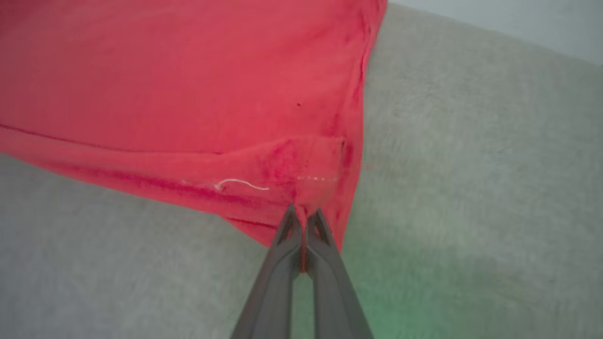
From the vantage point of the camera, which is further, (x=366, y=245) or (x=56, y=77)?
(x=56, y=77)

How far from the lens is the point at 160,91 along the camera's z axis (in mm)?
164

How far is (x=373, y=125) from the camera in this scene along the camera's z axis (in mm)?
154

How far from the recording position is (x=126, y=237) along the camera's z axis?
13.6cm

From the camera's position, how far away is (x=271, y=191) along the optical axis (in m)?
0.122

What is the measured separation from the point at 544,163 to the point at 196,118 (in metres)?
0.226

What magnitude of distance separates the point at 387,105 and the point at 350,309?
0.457 ft

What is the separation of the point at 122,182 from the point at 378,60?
0.635ft

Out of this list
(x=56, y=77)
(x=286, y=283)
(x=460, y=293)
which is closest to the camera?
(x=286, y=283)

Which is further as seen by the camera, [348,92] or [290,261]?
[348,92]

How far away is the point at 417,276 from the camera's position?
0.398ft

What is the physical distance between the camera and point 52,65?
0.179 metres

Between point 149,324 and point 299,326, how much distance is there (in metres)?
0.081

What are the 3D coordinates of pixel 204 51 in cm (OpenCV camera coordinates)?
(-7.5, -9.2, 17.9)

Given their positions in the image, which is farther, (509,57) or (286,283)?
(509,57)

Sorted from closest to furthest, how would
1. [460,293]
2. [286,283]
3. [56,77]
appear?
1. [286,283]
2. [460,293]
3. [56,77]

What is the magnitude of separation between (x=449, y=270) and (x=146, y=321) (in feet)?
0.538

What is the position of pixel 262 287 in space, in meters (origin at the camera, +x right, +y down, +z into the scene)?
(-0.010, 0.031, 0.061)

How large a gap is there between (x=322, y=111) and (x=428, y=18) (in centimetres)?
15.7

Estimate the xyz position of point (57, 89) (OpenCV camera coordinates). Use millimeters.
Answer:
(-184, -60, 168)

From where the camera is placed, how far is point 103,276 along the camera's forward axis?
0.131m

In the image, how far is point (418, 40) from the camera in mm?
192

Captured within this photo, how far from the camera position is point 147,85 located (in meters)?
0.167
